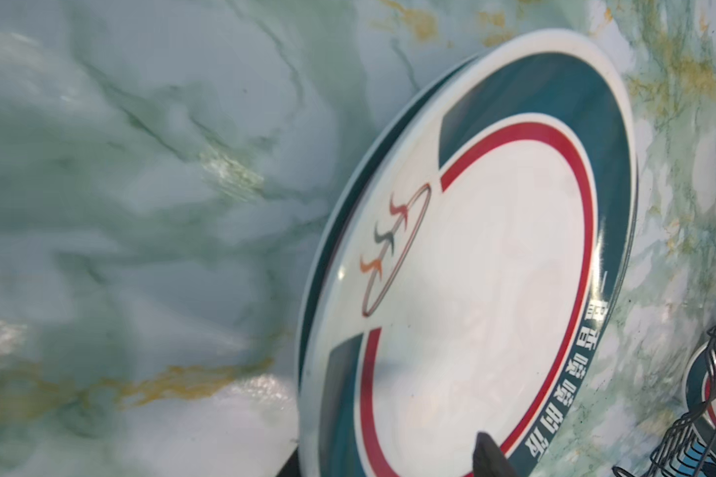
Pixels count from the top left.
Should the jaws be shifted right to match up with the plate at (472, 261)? yes
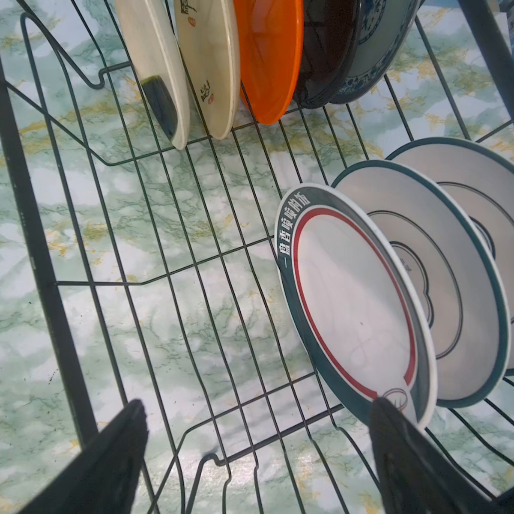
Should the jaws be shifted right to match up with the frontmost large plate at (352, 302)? yes
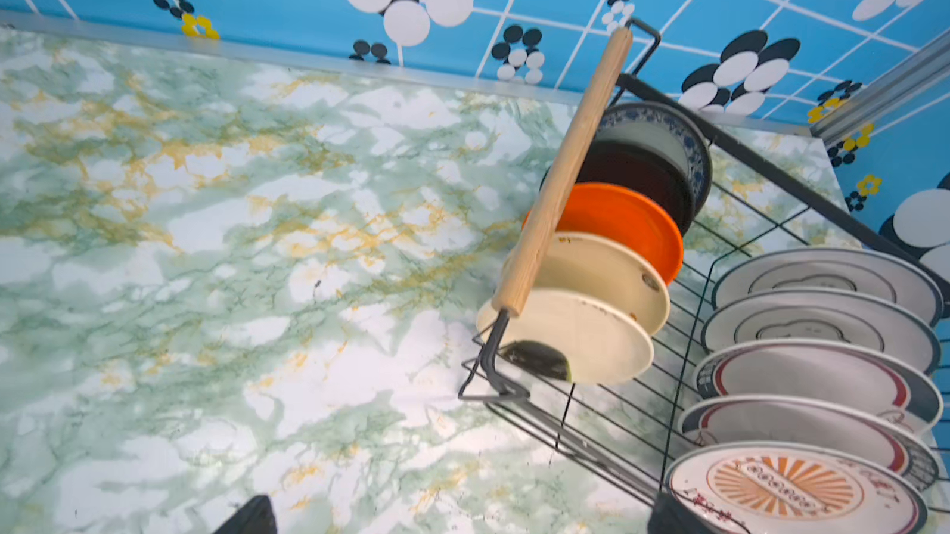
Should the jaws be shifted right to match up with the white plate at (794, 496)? yes
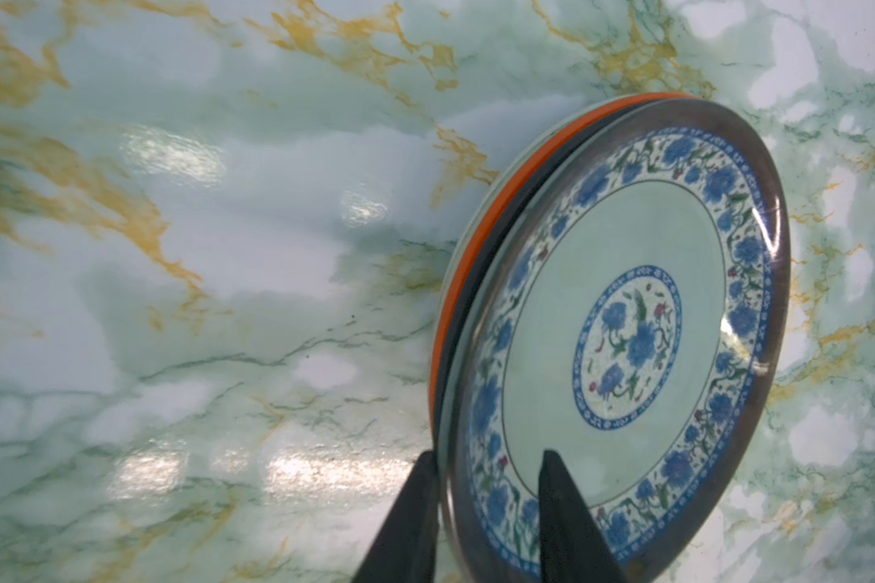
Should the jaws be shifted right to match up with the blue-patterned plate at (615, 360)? yes
